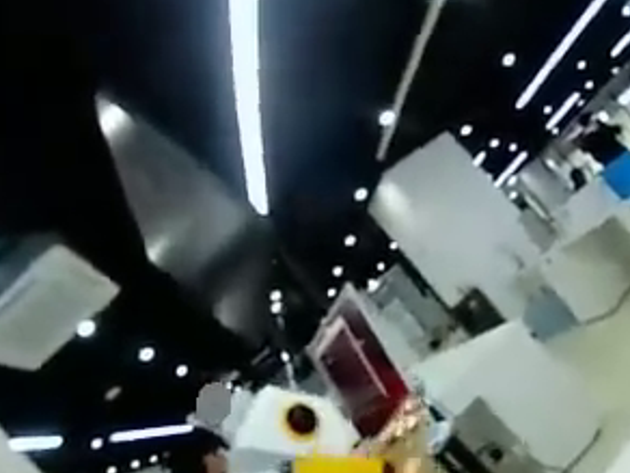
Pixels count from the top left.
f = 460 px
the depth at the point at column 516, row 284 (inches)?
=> The camera is 160.6in from the point at column 516, row 284.
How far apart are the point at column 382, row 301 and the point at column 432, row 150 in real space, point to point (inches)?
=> The distance is about 71.5in.
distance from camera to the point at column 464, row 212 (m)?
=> About 4.473m.
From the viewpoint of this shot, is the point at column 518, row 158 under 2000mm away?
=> No
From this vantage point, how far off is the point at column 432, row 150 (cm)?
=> The depth is 480.6cm.
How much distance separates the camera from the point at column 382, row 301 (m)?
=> Close to 5.151m.
